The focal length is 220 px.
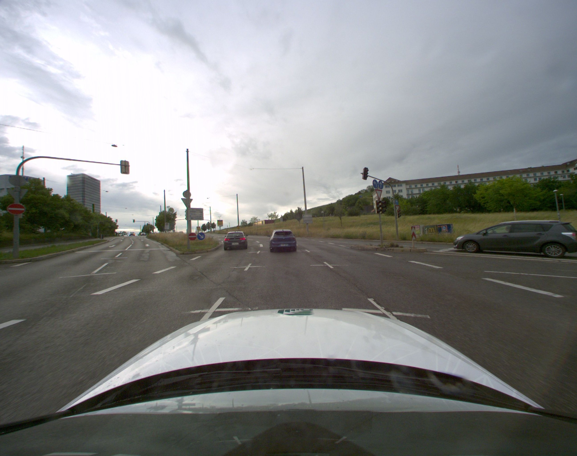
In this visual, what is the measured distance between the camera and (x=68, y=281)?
700 centimetres

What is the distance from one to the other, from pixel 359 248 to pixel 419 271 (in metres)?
7.15

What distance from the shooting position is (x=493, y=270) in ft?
21.3

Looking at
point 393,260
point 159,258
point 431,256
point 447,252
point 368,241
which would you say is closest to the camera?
point 393,260

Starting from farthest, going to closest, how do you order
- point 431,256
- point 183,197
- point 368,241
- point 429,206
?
point 429,206
point 368,241
point 183,197
point 431,256

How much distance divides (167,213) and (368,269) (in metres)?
66.0

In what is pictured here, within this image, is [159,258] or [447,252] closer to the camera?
[447,252]

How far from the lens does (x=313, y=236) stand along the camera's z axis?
32322 mm

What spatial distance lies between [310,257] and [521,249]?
985 centimetres

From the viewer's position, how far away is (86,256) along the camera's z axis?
14180 millimetres

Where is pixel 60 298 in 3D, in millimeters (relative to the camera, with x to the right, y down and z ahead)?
(-5660, 1716, 5272)

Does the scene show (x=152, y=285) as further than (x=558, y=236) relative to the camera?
No

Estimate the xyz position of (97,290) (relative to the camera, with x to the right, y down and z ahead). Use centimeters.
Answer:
(-530, 172, 587)

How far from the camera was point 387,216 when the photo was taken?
52577mm

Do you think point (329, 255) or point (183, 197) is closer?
point (329, 255)

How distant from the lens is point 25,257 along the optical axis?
12173 mm

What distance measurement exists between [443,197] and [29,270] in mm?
78666

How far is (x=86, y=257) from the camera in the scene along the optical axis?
537 inches

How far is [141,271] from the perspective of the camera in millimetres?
8424

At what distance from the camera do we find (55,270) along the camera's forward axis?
29.8 feet

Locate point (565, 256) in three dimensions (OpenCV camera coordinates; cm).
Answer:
(1184, 128, 938)

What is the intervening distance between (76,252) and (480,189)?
76.5 meters

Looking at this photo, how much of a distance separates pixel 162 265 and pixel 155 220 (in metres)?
73.3
